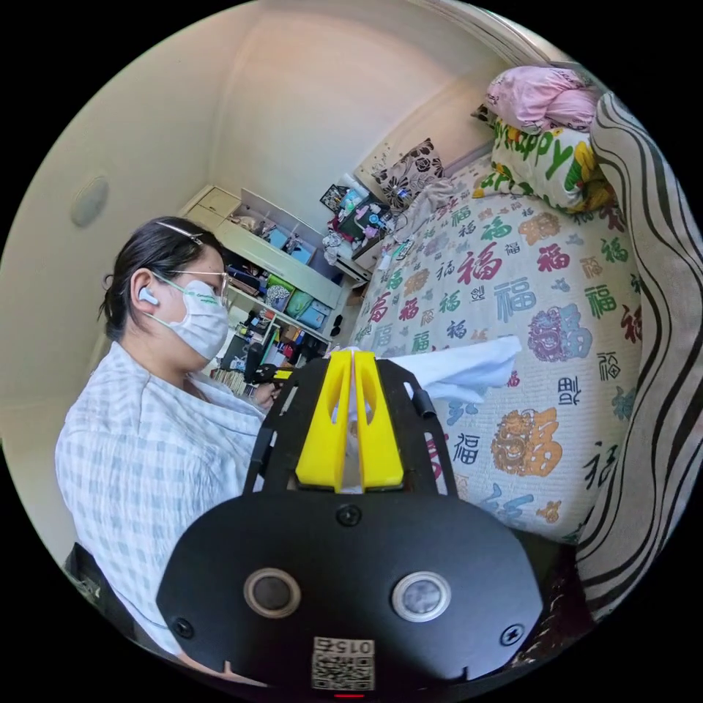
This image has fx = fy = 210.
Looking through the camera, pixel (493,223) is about 62.7 centimetres away.
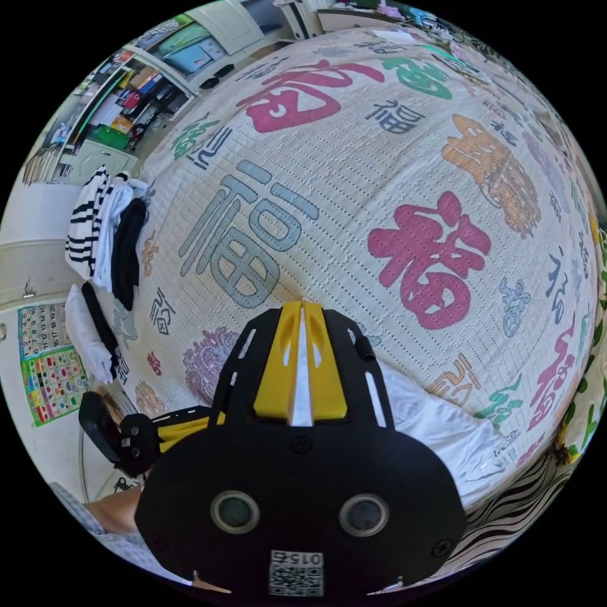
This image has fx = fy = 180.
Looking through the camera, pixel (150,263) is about 18.6 centimetres away.
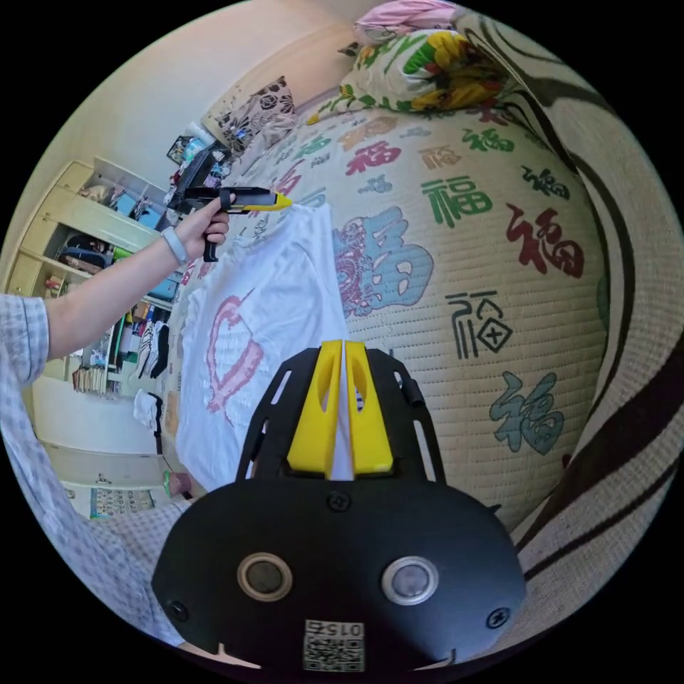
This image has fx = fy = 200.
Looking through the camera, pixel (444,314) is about 17.3 centimetres away.
